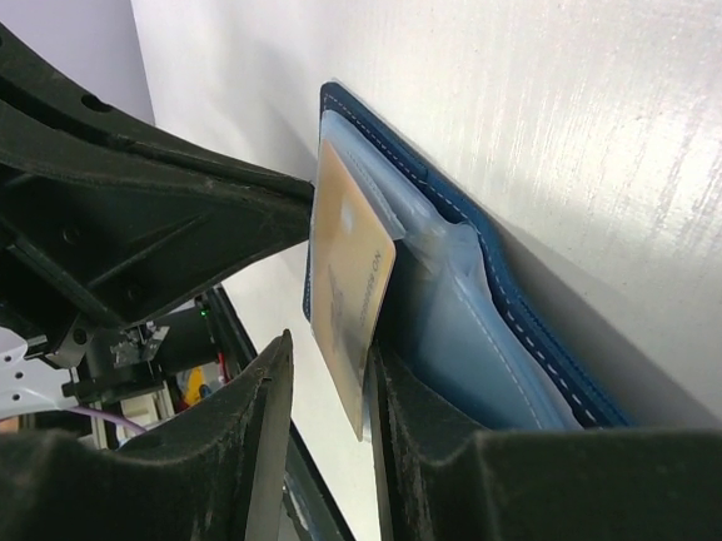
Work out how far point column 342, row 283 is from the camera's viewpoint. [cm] 14 cm.
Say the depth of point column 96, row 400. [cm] 45 cm.
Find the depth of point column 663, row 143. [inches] 3 in.
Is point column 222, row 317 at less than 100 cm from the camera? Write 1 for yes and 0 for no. 1
